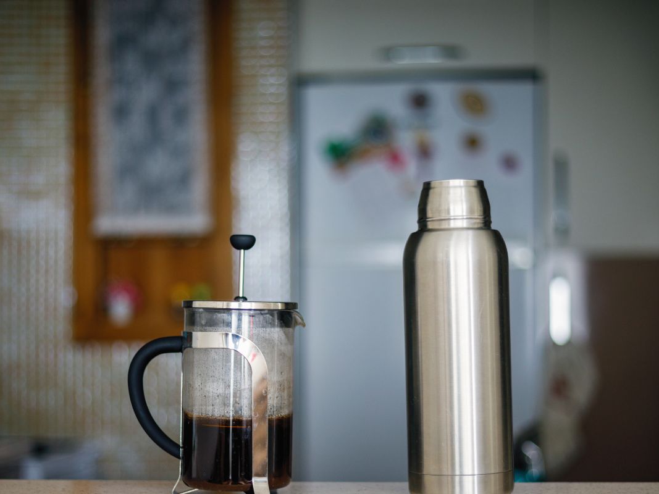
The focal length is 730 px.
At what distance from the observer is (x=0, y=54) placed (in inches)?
102

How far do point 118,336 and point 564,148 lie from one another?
1.67 meters

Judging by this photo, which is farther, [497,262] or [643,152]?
[643,152]

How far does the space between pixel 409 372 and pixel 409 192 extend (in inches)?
76.0

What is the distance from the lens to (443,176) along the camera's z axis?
8.24ft

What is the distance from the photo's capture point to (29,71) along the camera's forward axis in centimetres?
256

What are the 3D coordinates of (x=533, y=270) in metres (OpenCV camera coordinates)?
(0.69, 0.08, 2.44)

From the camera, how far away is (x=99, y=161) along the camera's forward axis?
2.55 metres

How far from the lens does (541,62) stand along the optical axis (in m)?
2.51

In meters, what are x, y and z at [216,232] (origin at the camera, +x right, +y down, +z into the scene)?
(-0.39, -0.05, 2.52)

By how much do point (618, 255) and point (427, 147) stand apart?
2.45 feet

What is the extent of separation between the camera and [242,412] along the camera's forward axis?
603 mm

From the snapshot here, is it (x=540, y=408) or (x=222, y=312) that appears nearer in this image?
(x=222, y=312)

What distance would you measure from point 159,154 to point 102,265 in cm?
44

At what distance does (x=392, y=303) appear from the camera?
98.1 inches

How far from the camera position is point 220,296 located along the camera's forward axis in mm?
2492

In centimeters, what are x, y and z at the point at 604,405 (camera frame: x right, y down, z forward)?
(92, 53, 242)

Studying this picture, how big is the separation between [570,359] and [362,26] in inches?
52.6

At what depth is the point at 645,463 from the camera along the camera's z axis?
7.91 feet

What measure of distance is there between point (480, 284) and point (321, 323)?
1933 mm

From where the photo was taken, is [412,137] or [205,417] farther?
[412,137]
